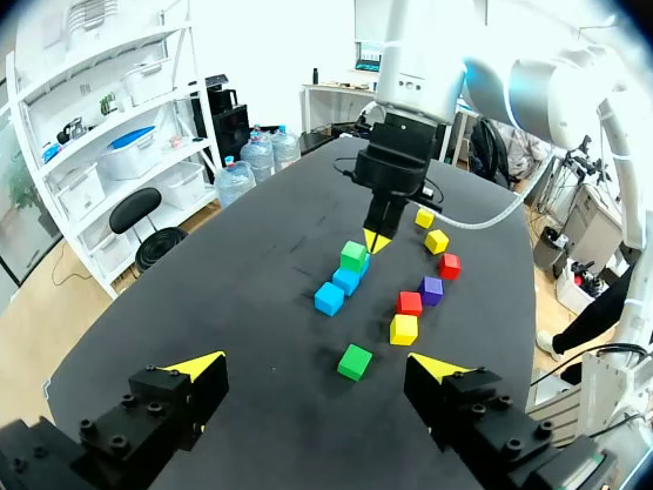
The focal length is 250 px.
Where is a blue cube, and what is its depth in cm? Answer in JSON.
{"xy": [329, 299], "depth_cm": 32.8}
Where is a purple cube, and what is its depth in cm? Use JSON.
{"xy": [430, 289], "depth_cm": 33.2}
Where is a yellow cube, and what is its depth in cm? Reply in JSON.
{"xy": [404, 326], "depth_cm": 29.6}
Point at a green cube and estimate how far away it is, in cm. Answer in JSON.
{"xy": [355, 361], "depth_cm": 26.9}
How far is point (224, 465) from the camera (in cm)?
20.2
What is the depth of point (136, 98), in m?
0.87
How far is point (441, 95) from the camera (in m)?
0.18
